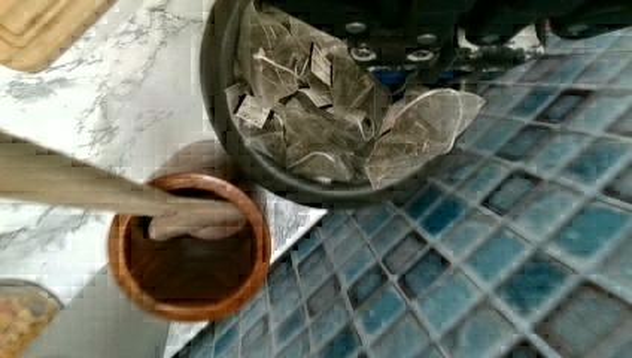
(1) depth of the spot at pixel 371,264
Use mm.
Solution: about 317 millimeters
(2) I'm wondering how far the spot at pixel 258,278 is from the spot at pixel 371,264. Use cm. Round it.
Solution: about 9 centimeters
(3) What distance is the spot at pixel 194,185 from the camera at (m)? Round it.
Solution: about 0.25 meters
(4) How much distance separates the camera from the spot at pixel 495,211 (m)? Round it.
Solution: about 0.26 meters
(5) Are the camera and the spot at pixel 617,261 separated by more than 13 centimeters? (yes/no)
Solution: yes
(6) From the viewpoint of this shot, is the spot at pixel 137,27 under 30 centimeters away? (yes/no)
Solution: no
